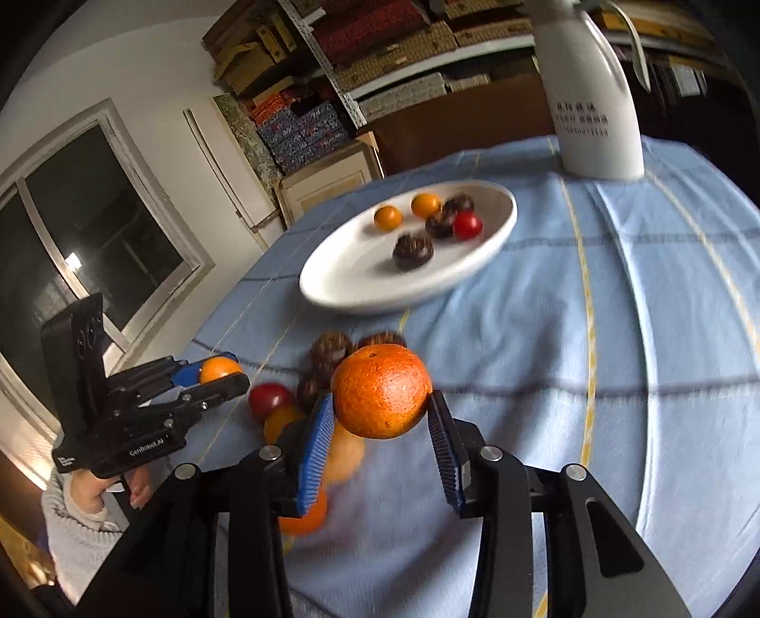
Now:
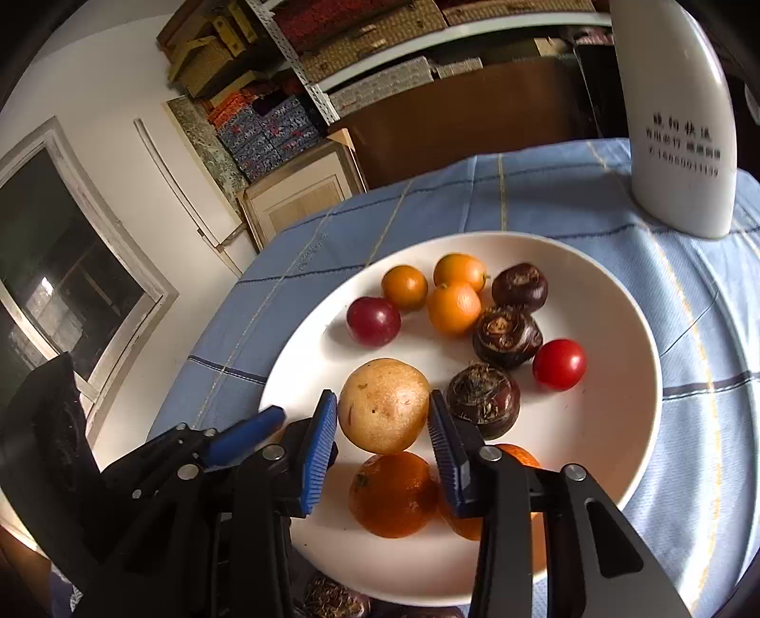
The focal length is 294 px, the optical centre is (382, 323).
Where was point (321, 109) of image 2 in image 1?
[351, 114]
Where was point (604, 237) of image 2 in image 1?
[529, 188]
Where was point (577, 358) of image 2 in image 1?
[475, 219]
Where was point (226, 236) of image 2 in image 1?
[261, 220]
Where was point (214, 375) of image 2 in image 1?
[262, 284]
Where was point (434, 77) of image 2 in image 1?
[447, 91]
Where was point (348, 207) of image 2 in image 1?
[364, 188]
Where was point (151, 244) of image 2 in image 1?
[194, 219]
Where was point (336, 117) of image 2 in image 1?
[364, 122]
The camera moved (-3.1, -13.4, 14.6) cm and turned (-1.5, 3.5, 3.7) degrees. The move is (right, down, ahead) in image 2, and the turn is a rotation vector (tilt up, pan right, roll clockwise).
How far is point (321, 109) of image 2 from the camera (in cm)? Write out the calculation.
In image 1: (351, 114)
Lens distortion: too large to triangulate
Depth by eye ≈ 88.4 cm
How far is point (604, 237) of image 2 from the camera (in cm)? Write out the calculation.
In image 1: (529, 188)
Lens distortion: too large to triangulate
Depth by eye ≈ 20.1 cm
